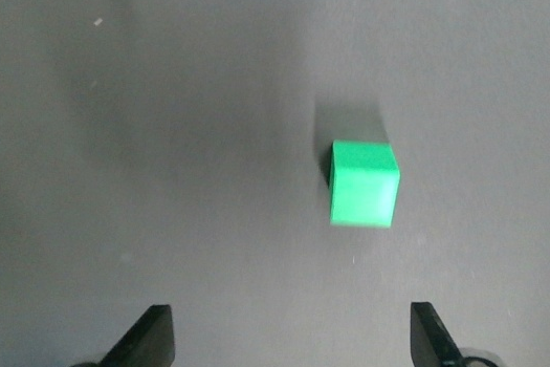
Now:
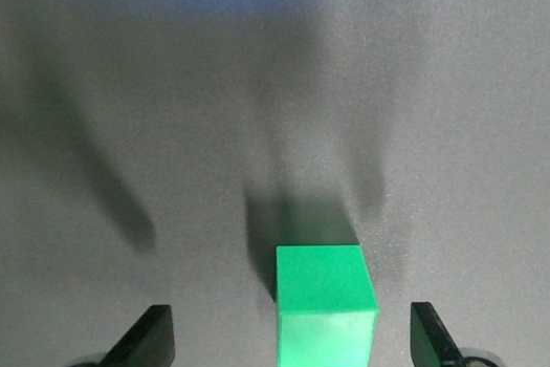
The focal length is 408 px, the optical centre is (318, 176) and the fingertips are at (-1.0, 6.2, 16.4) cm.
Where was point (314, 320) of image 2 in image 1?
[357, 176]
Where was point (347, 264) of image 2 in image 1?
[380, 151]
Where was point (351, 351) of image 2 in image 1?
[381, 206]
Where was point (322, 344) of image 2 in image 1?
[362, 198]
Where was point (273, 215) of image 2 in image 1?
[330, 117]
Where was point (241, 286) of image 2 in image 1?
[306, 170]
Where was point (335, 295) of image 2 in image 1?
[372, 162]
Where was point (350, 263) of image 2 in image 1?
[382, 150]
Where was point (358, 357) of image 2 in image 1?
[385, 211]
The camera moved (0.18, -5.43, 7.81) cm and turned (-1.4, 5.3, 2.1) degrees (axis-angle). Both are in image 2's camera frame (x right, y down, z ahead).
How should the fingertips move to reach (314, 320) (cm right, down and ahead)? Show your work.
Same point in image 1: (357, 176)
Lens distortion: small
Corrected for the turn = (357, 176) rotated by (1.4, -5.3, -2.1) degrees = (319, 165)
Shift in y = 165 - 320 = -155 px
Pixels from centre = 165 - 176 = -11 px
Depth = (focal length * move down - pixels from centre * move ahead) / shift = (408 * (-5.43) - (-11) * 7.81) / (-155) = (-2215.44 - (-85.91)) / (-155) = -2129.53 / (-155) = 13.7 cm
Right of the camera = (x - centre x) * depth / focal length = (314 - 318) * 13.7 / 408 = -0.1 cm
Down from the camera = (y - centre y) * depth / focal length = (320 - 176) * 13.7 / 408 = 4.8 cm
Offset = (right, down, depth) - fingertips = (-0.1, 4.8, 13.7) - (-1.0, 6.2, 16.4) = (0.9, -1.4, -2.7) cm
Would closing now pinch that exact spot? maybe
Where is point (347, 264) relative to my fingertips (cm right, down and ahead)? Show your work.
Same point in image 1: (380, 151)
Lens distortion: small
Corrected for the turn = (380, 151) rotated by (1.4, -5.3, -2.1) degrees = (341, 140)
Shift in y = 140 - 264 = -124 px
Pixels from centre = 140 - 176 = -36 px
Depth = (focal length * move down - pixels from centre * move ahead) / shift = (408 * (-5.43) - (-36) * 7.81) / (-124) = (-2215.44 - (-281.16)) / (-124) = -1934.28 / (-124) = 15.6 cm
Right of the camera = (x - centre x) * depth / focal length = (347 - 318) * 15.6 / 408 = 1.1 cm
Down from the camera = (y - centre y) * depth / focal length = (264 - 176) * 15.6 / 408 = 3.4 cm
Offset = (right, down, depth) - fingertips = (1.1, 3.4, 15.6) - (-1.0, 6.2, 16.4) = (2.1, -2.8, -0.8) cm
Would closing now pinch that exact spot? no
